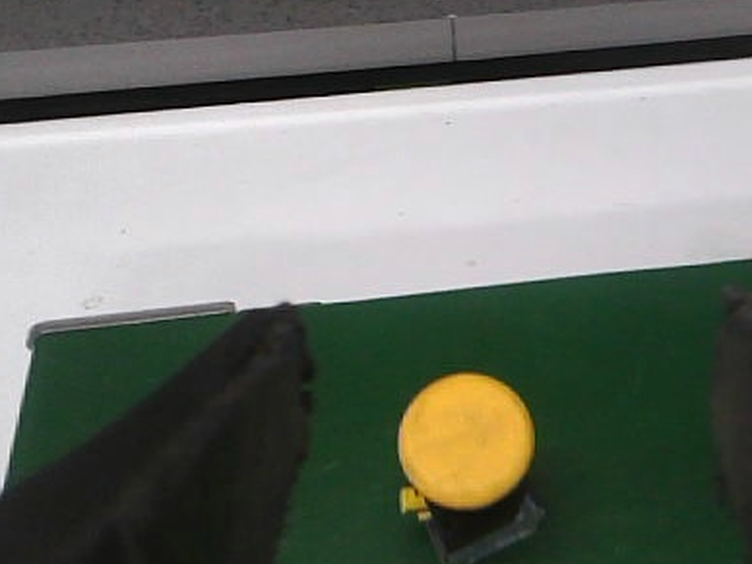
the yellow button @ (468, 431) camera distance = 29.1 centimeters
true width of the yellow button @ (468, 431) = 4.1 centimeters
